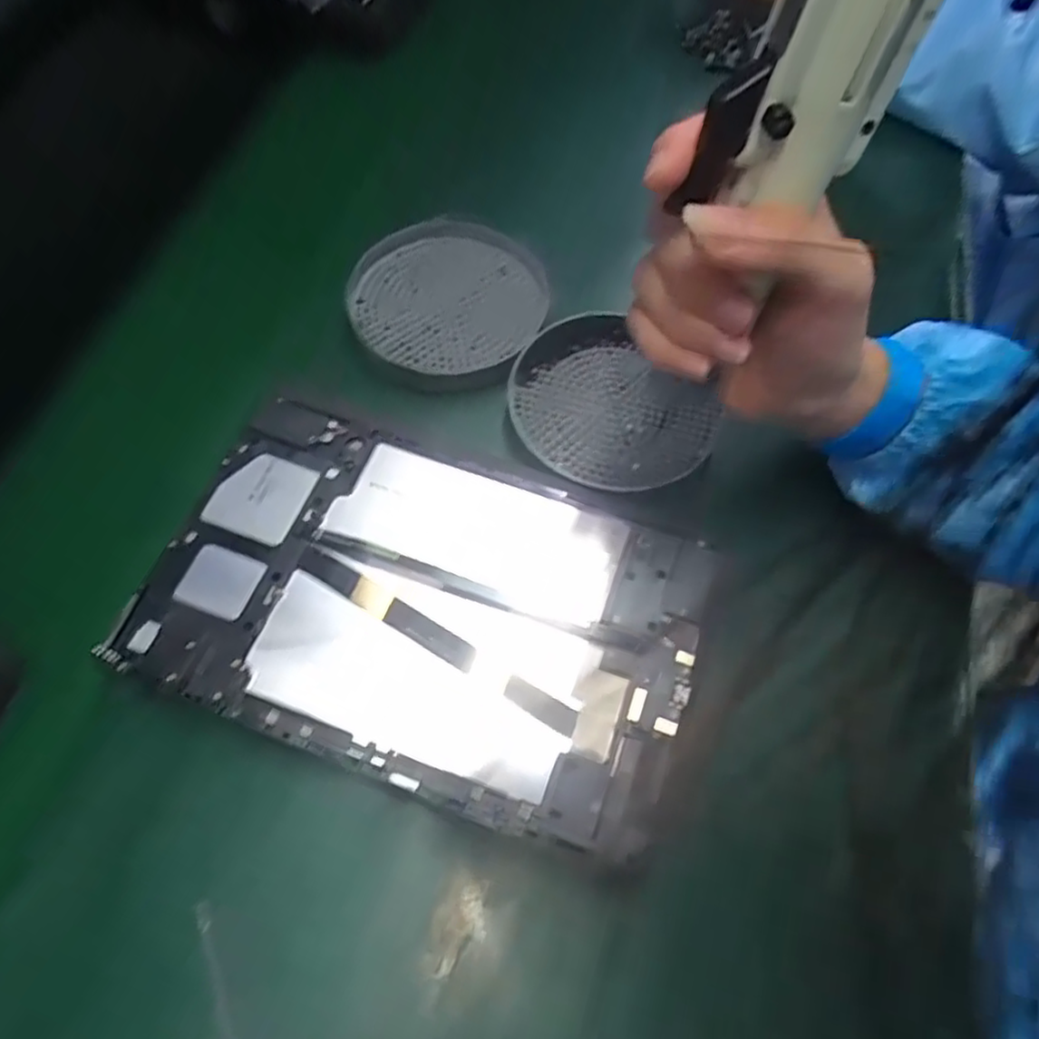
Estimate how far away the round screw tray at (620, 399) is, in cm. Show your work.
Endpoints: (508, 407), (721, 407)
Physical size ≈ 11.4 cm
Size in pixels = 721 - 508 = 213 px
Focal length ≈ 690 px
Distance = focal length · physical size / size in pixels = 690 · 11.4 / 213 = 36.9 cm
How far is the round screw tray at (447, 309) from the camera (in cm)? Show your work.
Endpoints: (345, 298), (549, 298)
Physical size ≈ 12.2 cm
Size in pixels = 549 - 345 = 204 px
Distance = focal length · physical size / size in pixels = 690 · 12.2 / 204 = 41.3 cm
